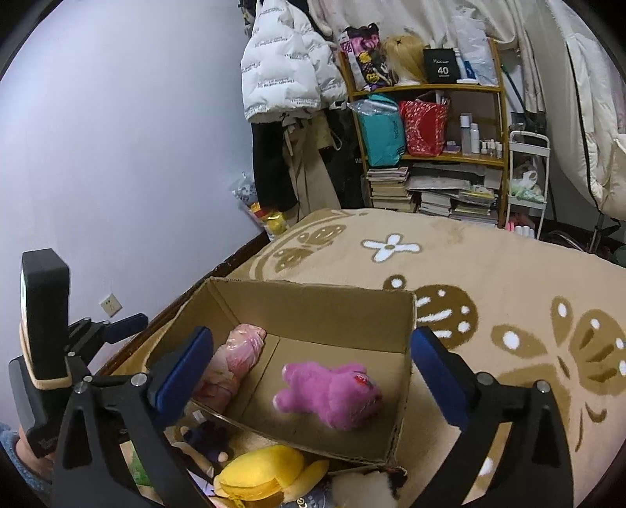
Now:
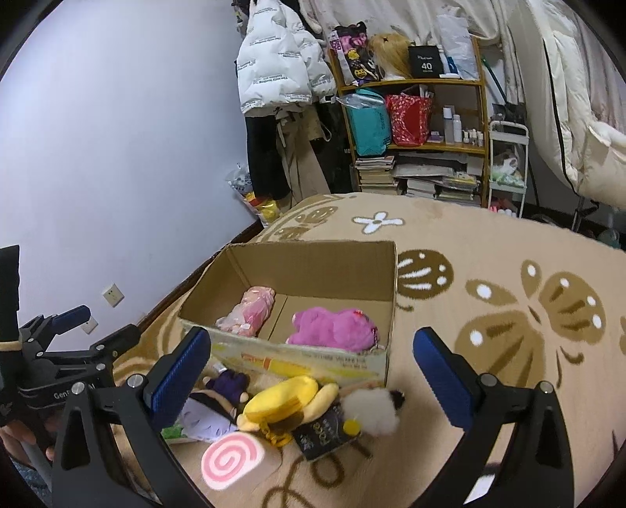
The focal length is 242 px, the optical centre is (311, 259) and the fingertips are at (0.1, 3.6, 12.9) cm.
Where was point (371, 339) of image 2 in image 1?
[374, 409]
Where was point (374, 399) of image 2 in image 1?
[369, 485]
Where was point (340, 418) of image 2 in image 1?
[328, 499]
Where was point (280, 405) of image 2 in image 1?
[257, 485]
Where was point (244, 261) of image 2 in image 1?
[229, 296]
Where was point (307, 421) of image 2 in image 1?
[288, 501]
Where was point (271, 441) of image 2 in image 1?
out of view
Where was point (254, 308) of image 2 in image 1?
[239, 354]
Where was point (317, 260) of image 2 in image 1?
[315, 305]
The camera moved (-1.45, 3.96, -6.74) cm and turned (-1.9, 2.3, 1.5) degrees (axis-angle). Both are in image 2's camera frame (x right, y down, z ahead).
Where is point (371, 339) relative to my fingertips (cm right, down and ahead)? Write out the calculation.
In image 1: (374, 409)
Lens distortion: too large to triangulate
Estimated depth ~ 26.5 cm
Right of the camera ~ 7.0 cm
Down from the camera ~ 9.4 cm
Offset = (right, down, depth) - fingertips = (7.0, 9.4, 26.5) - (0.1, 3.6, 12.9) = (6.9, 5.8, 13.6) cm
Between the fingers? no
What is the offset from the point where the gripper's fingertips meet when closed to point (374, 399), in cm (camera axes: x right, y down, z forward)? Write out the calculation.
In image 1: (369, 485)
Lens distortion: too large to triangulate
Estimated depth ~ 19.6 cm
Right of the camera ~ 5.9 cm
Down from the camera ~ 13.2 cm
Offset = (right, down, depth) - fingertips = (5.9, 13.2, 19.6) - (0.1, 3.6, 12.9) = (5.8, 9.6, 6.7) cm
Between the fingers? no
